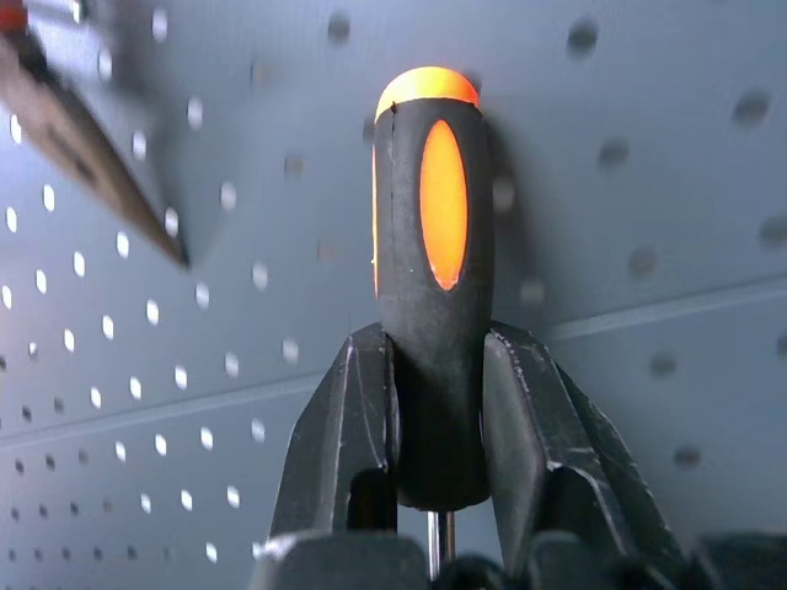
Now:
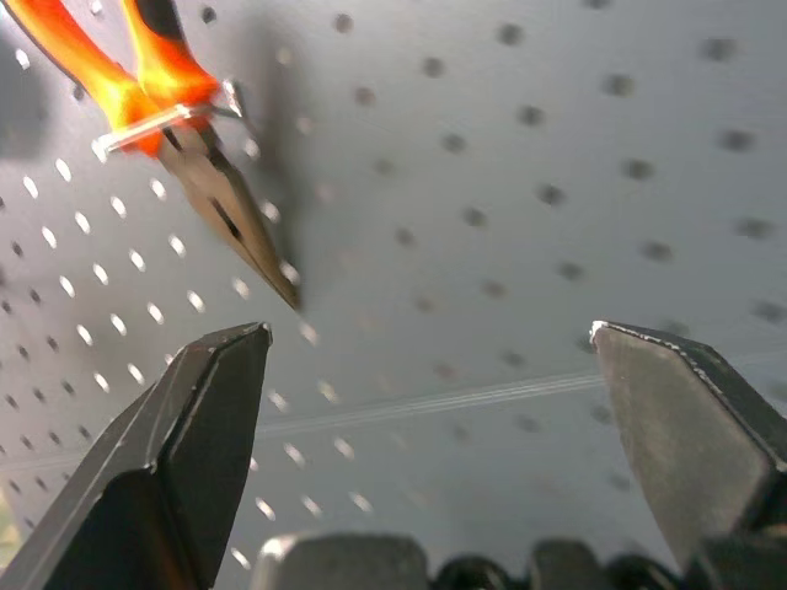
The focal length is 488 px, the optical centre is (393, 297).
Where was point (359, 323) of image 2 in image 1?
[255, 279]
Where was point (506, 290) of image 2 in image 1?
hidden
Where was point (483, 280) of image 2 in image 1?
hidden
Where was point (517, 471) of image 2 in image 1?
hidden
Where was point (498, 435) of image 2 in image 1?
hidden
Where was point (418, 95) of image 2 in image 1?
out of view
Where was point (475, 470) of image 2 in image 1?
hidden
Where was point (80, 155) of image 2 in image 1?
out of view
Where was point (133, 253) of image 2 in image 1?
[2, 208]
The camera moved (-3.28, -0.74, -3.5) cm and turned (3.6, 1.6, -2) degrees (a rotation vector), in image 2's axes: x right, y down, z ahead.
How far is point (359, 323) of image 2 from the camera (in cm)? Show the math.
Same point in image 1: (255, 279)
Lens distortion: small
Corrected for the turn = (255, 279) rotated by (-3.6, -1.6, 2) degrees = (240, 305)
Disparity in x = 240 − 359 = -119 px
Pixels from centre = 240 − 393 = -153 px
Depth = (focal length × move right − pixels from centre × move ahead) ÷ disparity = (488 × (-3.28) − (-153) × (-3.5)) ÷ (-119) = (-1600.64 − 535.5) ÷ (-119) = -2136.14 ÷ (-119) = 18.0 cm
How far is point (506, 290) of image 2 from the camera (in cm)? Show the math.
Same point in image 1: hidden, so can't triangulate
Depth by eye ≈ 15.9 cm
